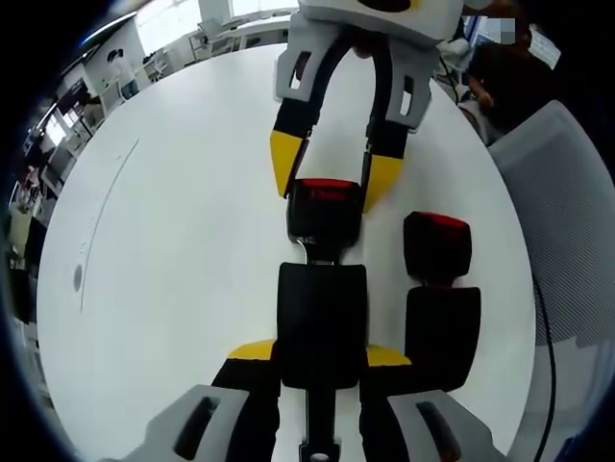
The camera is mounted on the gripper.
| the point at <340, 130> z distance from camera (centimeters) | 18.9 |
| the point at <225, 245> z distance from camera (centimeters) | 14.8 |
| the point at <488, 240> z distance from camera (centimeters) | 15.0 |
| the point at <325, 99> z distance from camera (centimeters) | 21.1 |
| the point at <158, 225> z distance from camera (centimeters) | 15.4 |
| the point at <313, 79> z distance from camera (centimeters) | 9.3 |
